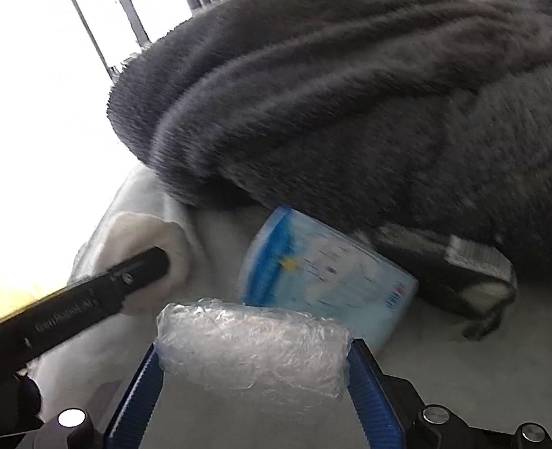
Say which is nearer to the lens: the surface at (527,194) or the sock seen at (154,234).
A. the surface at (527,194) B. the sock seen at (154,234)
A.
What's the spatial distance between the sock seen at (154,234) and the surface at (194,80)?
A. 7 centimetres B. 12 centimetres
B.
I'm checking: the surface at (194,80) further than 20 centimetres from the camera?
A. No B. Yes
B.
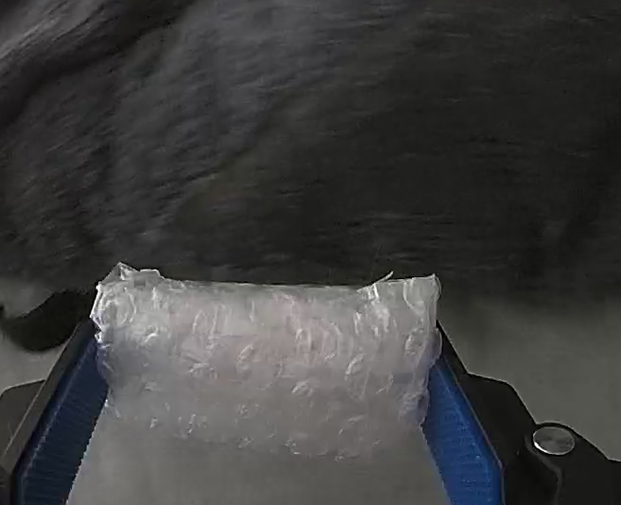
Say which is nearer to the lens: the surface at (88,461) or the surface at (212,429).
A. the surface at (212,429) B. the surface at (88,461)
A.
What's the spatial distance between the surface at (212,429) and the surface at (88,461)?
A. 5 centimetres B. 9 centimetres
B.
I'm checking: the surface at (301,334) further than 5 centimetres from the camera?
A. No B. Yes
B.
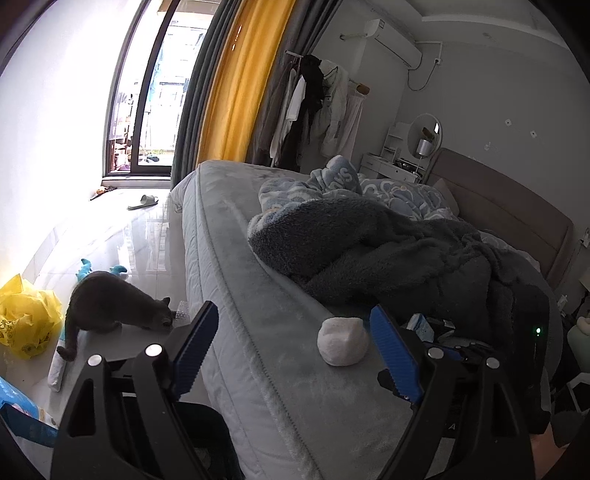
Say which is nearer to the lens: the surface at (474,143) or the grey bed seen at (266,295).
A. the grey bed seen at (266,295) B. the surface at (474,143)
A.
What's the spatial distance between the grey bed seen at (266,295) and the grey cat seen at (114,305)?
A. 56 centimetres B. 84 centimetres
A.
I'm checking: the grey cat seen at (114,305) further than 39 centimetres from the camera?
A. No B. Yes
B.
